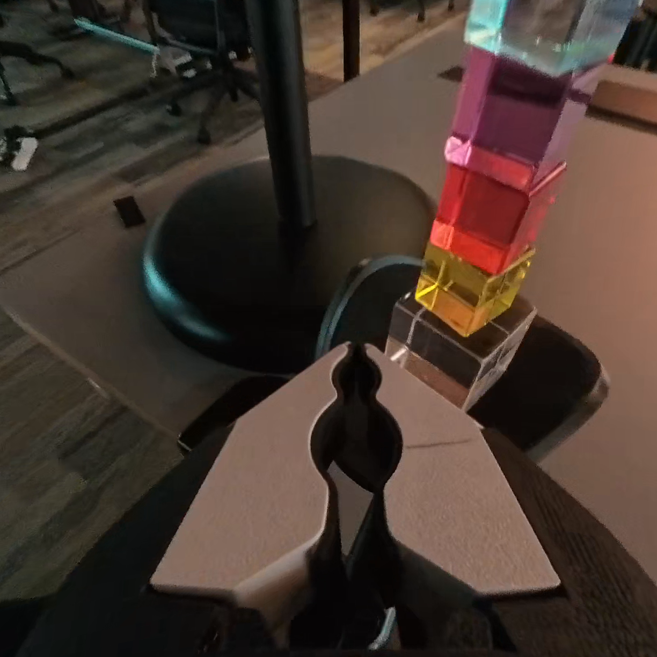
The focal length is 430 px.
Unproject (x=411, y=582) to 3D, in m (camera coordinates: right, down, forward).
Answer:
(0.014, 0.042, 0.065)

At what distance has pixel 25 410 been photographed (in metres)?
1.303

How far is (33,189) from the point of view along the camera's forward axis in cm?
214.5

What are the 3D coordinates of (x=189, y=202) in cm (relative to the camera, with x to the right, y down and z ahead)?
(-11.0, -9.8, 37.8)

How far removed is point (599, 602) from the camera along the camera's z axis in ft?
0.179

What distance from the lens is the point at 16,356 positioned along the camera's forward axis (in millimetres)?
1452

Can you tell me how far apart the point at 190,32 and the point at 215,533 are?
259.7cm

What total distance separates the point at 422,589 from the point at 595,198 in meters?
0.455

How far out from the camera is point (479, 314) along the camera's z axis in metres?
0.136

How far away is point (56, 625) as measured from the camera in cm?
5.8

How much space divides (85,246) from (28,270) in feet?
0.151

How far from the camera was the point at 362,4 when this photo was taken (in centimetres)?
397.6

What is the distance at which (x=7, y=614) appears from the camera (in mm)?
337

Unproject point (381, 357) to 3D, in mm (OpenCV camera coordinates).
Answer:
(16, 9, 122)

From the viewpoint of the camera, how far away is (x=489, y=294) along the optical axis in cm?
13.2
